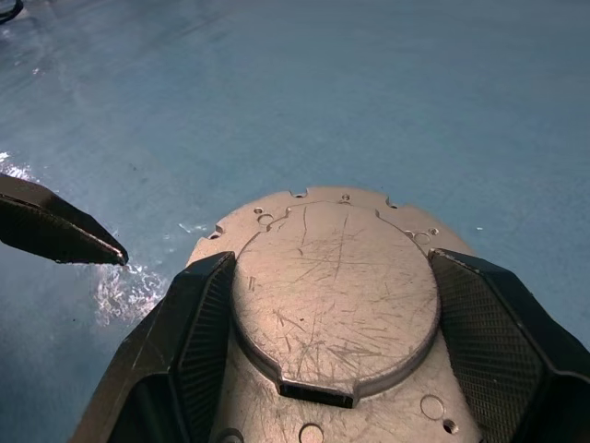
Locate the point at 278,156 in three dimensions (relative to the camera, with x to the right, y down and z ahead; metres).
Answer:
(-0.008, -0.041, 0.228)

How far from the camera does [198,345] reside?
0.07m

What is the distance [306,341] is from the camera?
84 millimetres

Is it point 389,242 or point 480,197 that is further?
point 480,197

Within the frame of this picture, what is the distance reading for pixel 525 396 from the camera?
0.06 metres

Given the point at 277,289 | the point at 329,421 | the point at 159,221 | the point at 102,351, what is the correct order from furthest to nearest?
the point at 159,221, the point at 102,351, the point at 277,289, the point at 329,421

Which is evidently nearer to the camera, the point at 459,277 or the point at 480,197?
the point at 459,277

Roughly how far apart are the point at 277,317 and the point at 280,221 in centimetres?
3.4

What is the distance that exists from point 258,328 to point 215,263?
0.066 feet

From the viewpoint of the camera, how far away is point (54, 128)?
1.041 feet

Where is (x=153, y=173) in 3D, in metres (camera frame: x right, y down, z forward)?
(-0.092, -0.033, 0.241)

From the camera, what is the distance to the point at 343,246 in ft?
0.34

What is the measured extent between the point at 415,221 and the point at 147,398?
89 mm

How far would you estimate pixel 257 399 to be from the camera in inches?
3.17

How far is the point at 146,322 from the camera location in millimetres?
70

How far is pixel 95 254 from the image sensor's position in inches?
5.02

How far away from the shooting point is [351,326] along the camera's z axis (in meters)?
0.09

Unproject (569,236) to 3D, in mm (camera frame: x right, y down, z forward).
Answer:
(117, 6, 152)

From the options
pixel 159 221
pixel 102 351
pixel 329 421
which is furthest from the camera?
pixel 159 221

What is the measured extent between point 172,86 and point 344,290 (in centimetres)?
30.0

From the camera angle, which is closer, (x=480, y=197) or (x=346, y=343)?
(x=346, y=343)

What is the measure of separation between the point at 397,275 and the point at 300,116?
0.18 meters

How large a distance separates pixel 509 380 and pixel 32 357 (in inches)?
7.26
